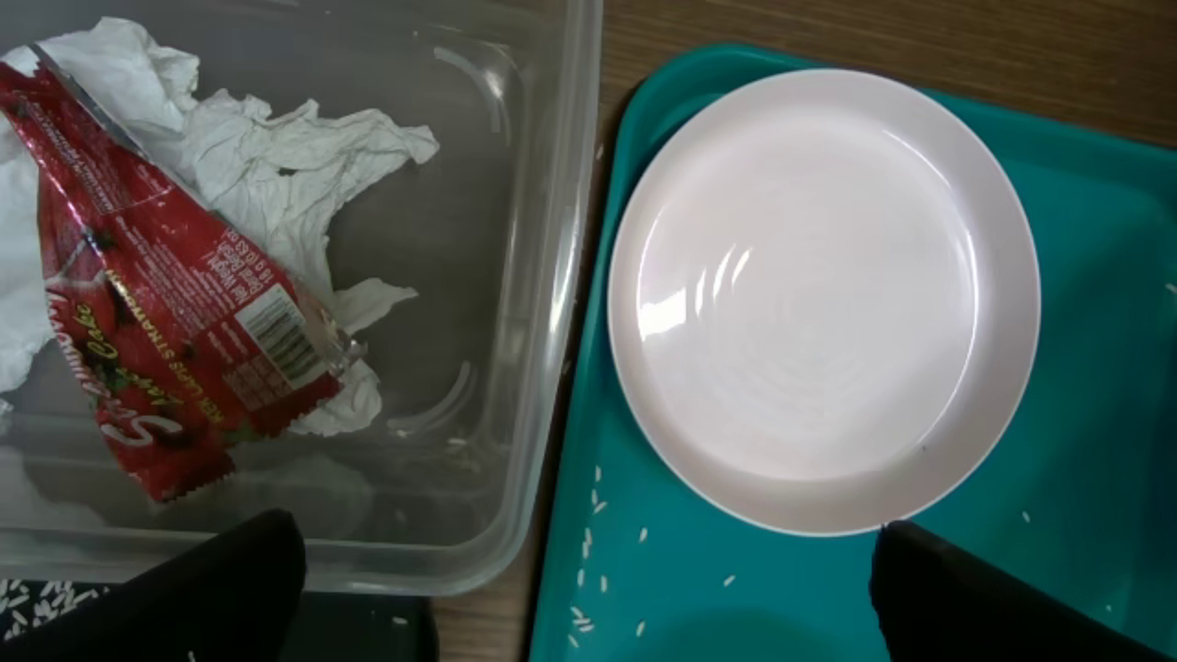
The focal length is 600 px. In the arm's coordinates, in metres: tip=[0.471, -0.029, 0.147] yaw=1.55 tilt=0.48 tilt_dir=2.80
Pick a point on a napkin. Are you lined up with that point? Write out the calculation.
Napkin: at (276, 148)
Spot straight below the gripper: (552, 473)
Offset right in the picture ≈ -0.084 m
Offset up in the picture ≈ 0.092 m
Picture right, in the arm's axes = (cos(yaw), sin(yaw)) = (cos(1.55), sin(1.55)) = (0.021, 1.000)
Picture up, in the arm's axes = (-sin(yaw), cos(yaw)) = (-1.000, 0.021)
Move = offset right · picture right + offset up · picture up = -0.084 · (0.021, 1.000) + 0.092 · (-1.000, 0.021) = (-0.094, -0.082) m
New position = tip + move = (0.471, -0.029) + (-0.094, -0.082) = (0.377, -0.111) m
Distance to move = √((-0.094)² + (-0.082)²) = 0.125 m
Lined up (within 0.02 m)? 0.125 ≥ 0.02, so no
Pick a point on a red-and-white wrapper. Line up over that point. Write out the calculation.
Red-and-white wrapper: at (166, 331)
Spot straight below the gripper: (552, 473)
Offset right in the picture ≈ -0.111 m
Offset up in the picture ≈ 0.033 m
Picture right, in the arm's axes = (cos(yaw), sin(yaw)) = (cos(1.55), sin(1.55)) = (0.021, 1.000)
Picture up, in the arm's axes = (-sin(yaw), cos(yaw)) = (-1.000, 0.021)
Move = offset right · picture right + offset up · picture up = -0.111 · (0.021, 1.000) + 0.033 · (-1.000, 0.021) = (-0.035, -0.110) m
New position = tip + move = (0.471, -0.029) + (-0.035, -0.110) = (0.436, -0.139) m
Distance to move = √((-0.035)² + (-0.110)²) = 0.115 m
Lined up before the move (within 0.02 m)? 0.115 ≥ 0.02, so no
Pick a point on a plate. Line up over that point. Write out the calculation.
Plate: at (822, 322)
Spot straight below the gripper: (552, 473)
Offset right in the picture ≈ 0.128 m
Offset up in the picture ≈ 0.039 m
Picture right, in the arm's axes = (cos(yaw), sin(yaw)) = (cos(1.55), sin(1.55)) = (0.021, 1.000)
Picture up, in the arm's axes = (-sin(yaw), cos(yaw)) = (-1.000, 0.021)
Move = offset right · picture right + offset up · picture up = 0.128 · (0.021, 1.000) + 0.039 · (-1.000, 0.021) = (-0.036, 0.129) m
New position = tip + move = (0.471, -0.029) + (-0.036, 0.129) = (0.435, 0.100) m
Distance to move = √((-0.036)² + 0.129²) = 0.134 m
Lined up before the move (within 0.02 m)? 0.134 ≥ 0.02, so no
